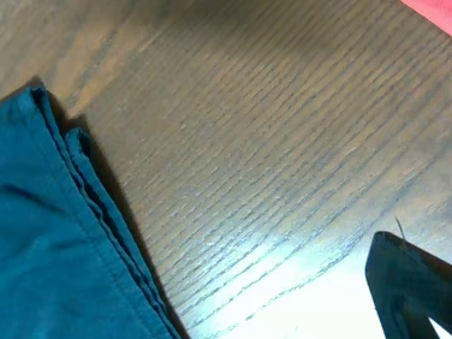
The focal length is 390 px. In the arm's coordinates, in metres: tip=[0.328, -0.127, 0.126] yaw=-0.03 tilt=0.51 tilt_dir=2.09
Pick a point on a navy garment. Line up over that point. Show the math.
Navy garment: pixel (5, 186)
Spot straight below the gripper: (239, 183)
Offset right in the image ~ -0.152 m
Offset up in the image ~ -0.008 m
Image right, in the arm's axes = (cos(yaw), sin(yaw)) = (cos(-0.03), sin(-0.03)) = (1.000, -0.030)
Image up, in the arm's axes = (-sin(yaw), cos(yaw)) = (0.030, 1.000)
Move = offset right * image right + offset up * image up = -0.152 * (1.000, -0.030) + (-0.008) * (0.030, 1.000) = (-0.152, -0.003) m
New position = tip + move = (0.328, -0.127) + (-0.152, -0.003) = (0.176, -0.130) m
Length of the move = sqrt((-0.152)**2 + (-0.003)**2) = 0.152 m
Lined up already (within 0.02 m)? 0.152 >= 0.02, so no
